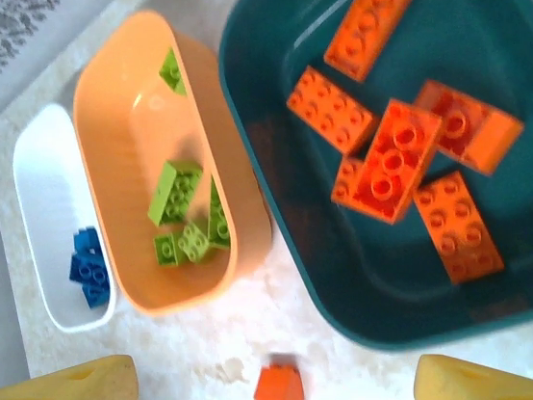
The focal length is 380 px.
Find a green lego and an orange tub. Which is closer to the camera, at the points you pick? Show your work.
Green lego: pixel (178, 182), depth ≈ 35.2 cm
Orange tub: pixel (135, 124), depth ≈ 41.1 cm
Depths: 35.2 < 41.1
Answer: green lego
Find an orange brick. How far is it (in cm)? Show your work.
Pixel: (370, 21)
Opposite edges: (345, 15), (387, 39)
Span in the image = √((387 - 345)² + (39 - 15)²) = 48 px
Real span ≈ 3.4 cm
Depth = focal length × real span / span in the image = 380 × 3.4 / 48 = 26.9 cm
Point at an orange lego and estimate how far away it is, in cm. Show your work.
Pixel: (462, 240)
Opposite edges: (434, 182), (480, 277)
Span in the image = √((480 - 434)² + (277 - 182)²) = 106 px
Real span ≈ 6.4 cm
Depth = focal length × real span / span in the image = 380 × 6.4 / 106 = 22.9 cm
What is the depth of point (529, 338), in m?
0.230
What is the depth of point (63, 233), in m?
0.495
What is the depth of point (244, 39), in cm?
26.3
